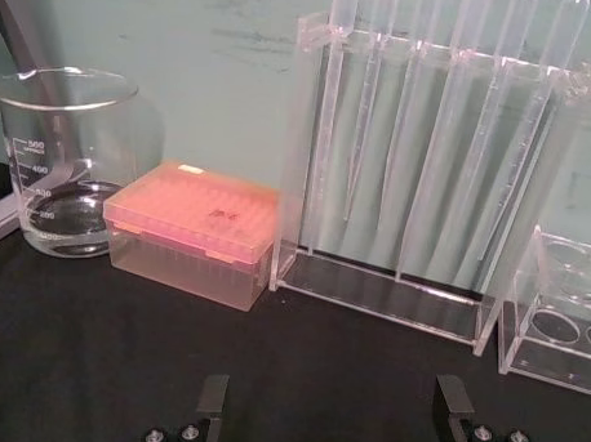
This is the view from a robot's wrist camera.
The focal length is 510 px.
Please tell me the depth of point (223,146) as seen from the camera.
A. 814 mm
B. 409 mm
B.
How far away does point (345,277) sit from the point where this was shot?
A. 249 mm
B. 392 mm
B.
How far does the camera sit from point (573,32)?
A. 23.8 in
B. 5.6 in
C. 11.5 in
C.
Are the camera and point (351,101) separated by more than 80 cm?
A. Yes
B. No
B.
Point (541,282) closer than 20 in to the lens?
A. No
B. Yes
B.
